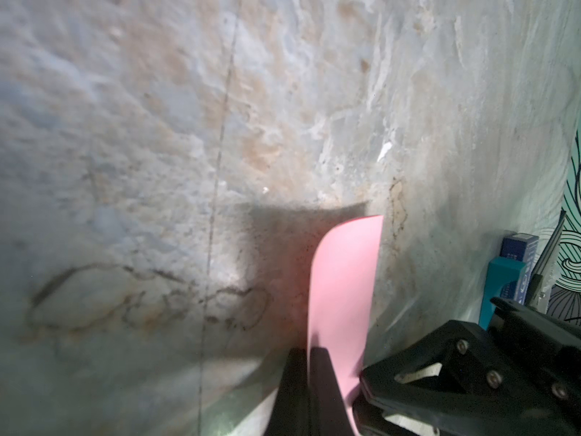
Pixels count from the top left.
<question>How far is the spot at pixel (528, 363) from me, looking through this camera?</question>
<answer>11 cm.</answer>
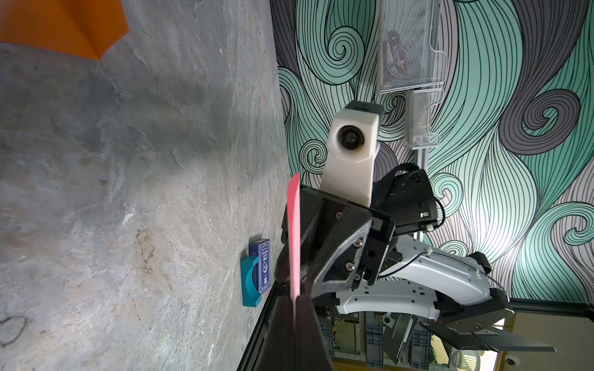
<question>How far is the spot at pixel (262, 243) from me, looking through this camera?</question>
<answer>41 cm.</answer>
